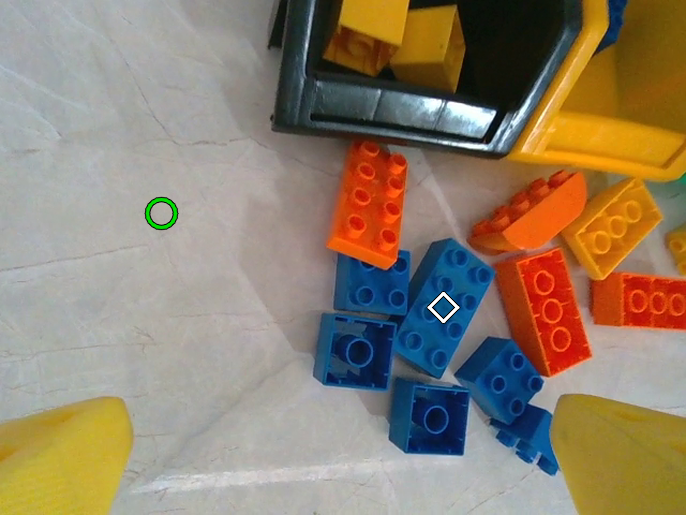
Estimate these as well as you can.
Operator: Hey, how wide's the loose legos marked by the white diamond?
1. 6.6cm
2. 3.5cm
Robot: 2
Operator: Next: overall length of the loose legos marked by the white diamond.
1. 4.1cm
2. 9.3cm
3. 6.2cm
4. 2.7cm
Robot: 3
